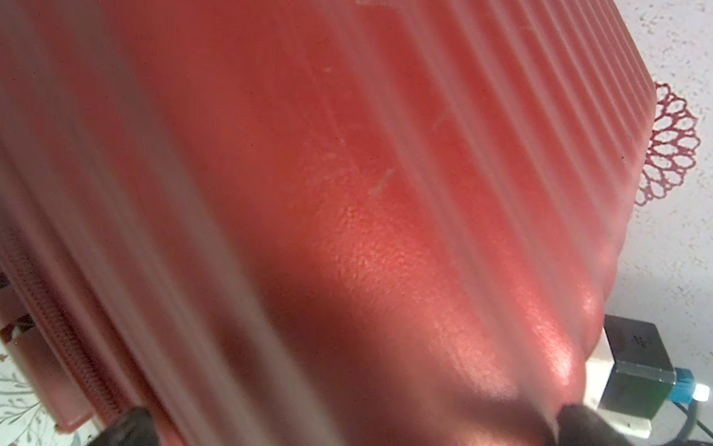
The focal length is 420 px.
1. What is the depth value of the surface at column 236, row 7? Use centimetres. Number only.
8.0
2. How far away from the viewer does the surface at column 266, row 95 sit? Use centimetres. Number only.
8.1
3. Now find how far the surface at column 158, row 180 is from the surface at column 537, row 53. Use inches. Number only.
5.6
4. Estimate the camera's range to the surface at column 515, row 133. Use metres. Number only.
0.129
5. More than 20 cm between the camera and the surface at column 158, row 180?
no
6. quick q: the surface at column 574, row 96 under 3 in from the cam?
no
